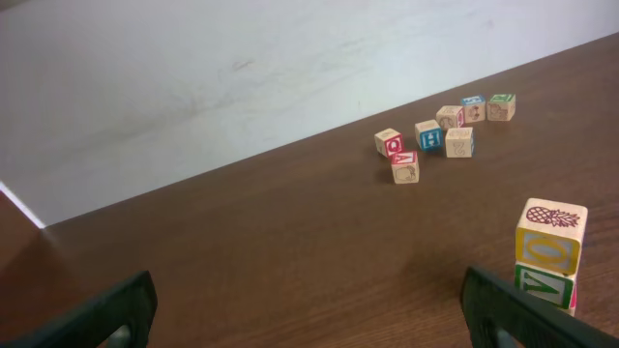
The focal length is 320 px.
In this photo, of the surface at 347,210 and the surface at 239,88, the one closer to the camera is the surface at 347,210.
The surface at 545,290 is at a depth of 20cm.
Seen from the camera, the surface at 360,72 lies at a depth of 58cm.
For the surface at 140,57 versus the surface at 259,314, the deeper object is the surface at 140,57.
The image puts the surface at 410,88 at a depth of 61cm.
The surface at 259,314 lies at a distance from the surface at 140,57 of about 47cm.
